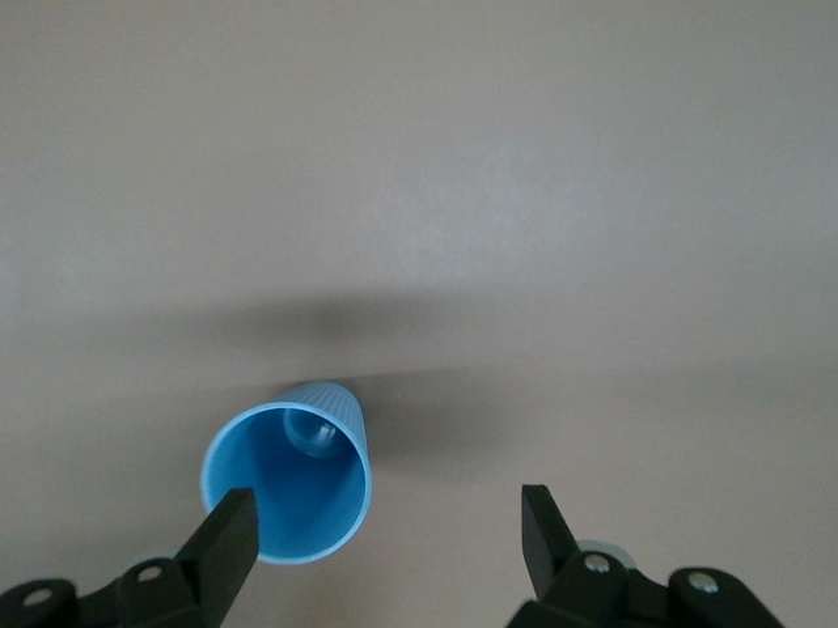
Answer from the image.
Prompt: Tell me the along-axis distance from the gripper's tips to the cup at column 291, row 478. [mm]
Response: 154 mm

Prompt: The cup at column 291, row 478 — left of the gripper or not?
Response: yes

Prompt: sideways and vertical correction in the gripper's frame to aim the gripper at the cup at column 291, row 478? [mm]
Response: left 72 mm and down 62 mm

